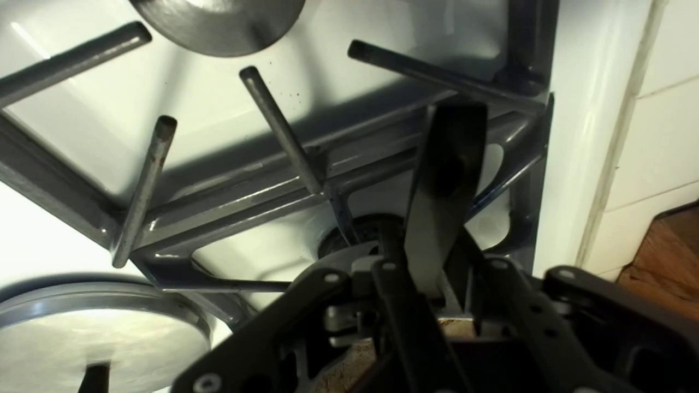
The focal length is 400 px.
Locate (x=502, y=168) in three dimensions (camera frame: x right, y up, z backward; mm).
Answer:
(88, 18, -234)

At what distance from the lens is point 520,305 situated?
0.326ft

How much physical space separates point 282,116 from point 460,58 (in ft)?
0.351

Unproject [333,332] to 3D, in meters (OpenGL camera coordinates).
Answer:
(-0.006, -0.040, -0.120)

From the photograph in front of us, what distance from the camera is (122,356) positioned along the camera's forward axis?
289 millimetres

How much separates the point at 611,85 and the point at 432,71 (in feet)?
0.390

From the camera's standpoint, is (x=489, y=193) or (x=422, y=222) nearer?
(x=422, y=222)

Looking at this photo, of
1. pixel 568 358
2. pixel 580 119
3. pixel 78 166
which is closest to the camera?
pixel 568 358

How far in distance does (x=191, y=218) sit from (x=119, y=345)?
126mm

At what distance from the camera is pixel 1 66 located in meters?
0.173

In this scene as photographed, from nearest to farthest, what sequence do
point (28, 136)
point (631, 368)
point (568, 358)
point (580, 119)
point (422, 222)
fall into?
point (568, 358) → point (631, 368) → point (422, 222) → point (28, 136) → point (580, 119)

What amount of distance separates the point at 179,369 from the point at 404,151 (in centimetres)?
26.1

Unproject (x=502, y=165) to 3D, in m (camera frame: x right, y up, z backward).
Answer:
(0.088, 0.020, -0.234)

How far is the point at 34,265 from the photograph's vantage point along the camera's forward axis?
0.242 meters

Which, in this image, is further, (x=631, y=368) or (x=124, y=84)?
(x=124, y=84)

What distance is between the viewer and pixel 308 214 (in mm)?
283

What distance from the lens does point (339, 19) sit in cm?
18.9

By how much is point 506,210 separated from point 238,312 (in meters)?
0.228

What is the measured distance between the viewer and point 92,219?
21.6 centimetres

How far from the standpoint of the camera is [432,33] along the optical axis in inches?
7.96

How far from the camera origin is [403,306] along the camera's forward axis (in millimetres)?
100

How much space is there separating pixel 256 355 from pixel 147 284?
226 mm

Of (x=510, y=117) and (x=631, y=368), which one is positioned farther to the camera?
(x=510, y=117)
